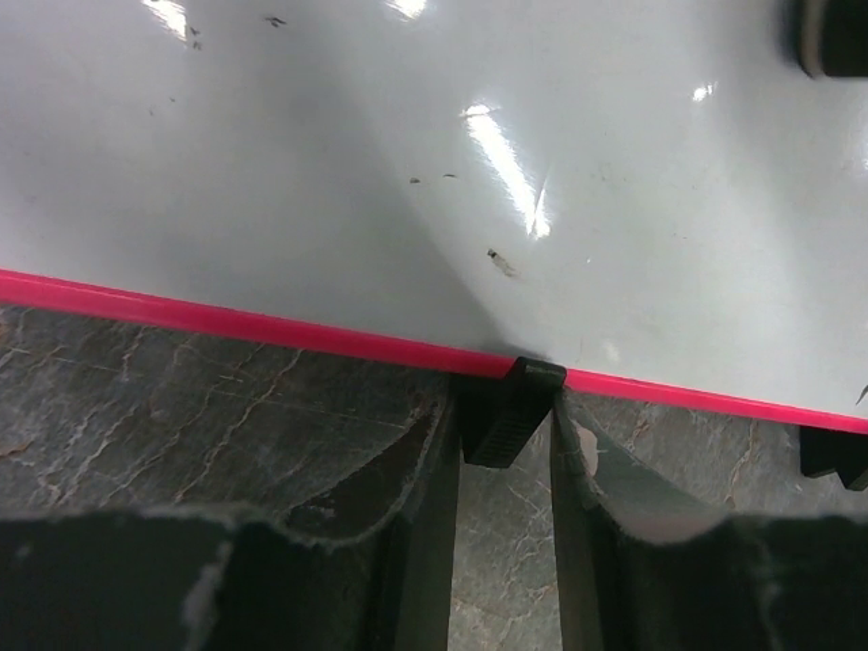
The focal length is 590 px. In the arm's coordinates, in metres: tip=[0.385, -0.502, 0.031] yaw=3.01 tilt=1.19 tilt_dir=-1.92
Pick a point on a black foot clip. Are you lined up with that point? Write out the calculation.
Black foot clip: at (852, 455)
Where the gripper would land if it went straight down: (504, 400)
Gap right in the picture ~ 0.147 m
Gap up in the picture ~ -0.012 m
Picture right, in the arm's axes = (cos(yaw), sin(yaw)) = (cos(3.01), sin(3.01)) = (-0.991, 0.131)
Picture up, in the arm's axes = (-sin(yaw), cos(yaw)) = (-0.131, -0.991)
Move = gap right * picture right + gap up * picture up = 0.147 * (-0.991, 0.131) + (-0.012) * (-0.131, -0.991) = (-0.144, 0.031) m
New position = tip + move = (0.385, -0.502) + (-0.144, 0.031) = (0.241, -0.471) m
Length of the move = sqrt((-0.144)**2 + 0.031**2) = 0.147 m
Lined up (within 0.02 m)? 0.147 >= 0.02, so no
